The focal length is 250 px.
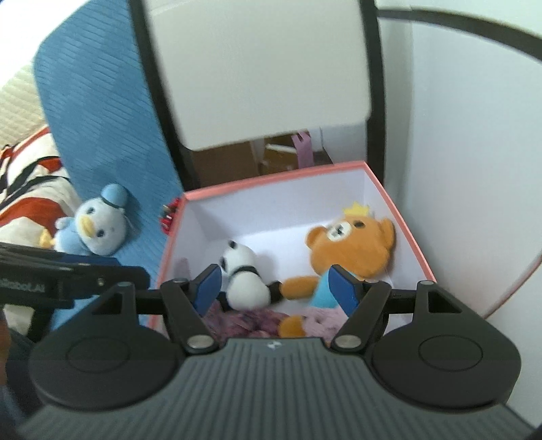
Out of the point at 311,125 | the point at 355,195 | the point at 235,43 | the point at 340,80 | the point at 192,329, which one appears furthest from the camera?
the point at 355,195

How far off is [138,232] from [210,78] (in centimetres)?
39.8

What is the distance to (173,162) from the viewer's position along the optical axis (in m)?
0.377

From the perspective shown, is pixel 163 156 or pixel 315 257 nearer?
pixel 315 257

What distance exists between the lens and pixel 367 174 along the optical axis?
0.378m

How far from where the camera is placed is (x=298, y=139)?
95.7 cm

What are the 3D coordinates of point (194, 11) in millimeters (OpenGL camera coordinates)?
(-108, 270, -248)

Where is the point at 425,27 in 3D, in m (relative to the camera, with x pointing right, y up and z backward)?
(0.237, 0.282, -0.254)

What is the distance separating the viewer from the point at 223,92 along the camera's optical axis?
1.061 ft

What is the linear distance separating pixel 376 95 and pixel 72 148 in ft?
2.046

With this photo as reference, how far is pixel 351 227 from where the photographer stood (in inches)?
12.45

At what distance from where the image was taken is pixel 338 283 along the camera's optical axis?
0.112 metres

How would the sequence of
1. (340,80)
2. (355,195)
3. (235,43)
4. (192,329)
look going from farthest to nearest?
1. (355,195)
2. (340,80)
3. (235,43)
4. (192,329)

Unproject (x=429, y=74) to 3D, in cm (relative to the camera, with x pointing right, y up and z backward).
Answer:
(25.1, 21.6, -30.0)

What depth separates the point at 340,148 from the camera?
102.1 centimetres

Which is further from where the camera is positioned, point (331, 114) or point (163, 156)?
point (163, 156)

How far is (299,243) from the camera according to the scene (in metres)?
0.431

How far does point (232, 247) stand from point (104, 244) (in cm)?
32.7

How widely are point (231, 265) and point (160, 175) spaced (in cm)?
24.4

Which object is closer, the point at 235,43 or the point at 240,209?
the point at 235,43

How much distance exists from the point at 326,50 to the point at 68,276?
367 millimetres

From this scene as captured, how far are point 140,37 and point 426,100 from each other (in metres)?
0.462

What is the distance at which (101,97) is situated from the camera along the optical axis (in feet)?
1.167
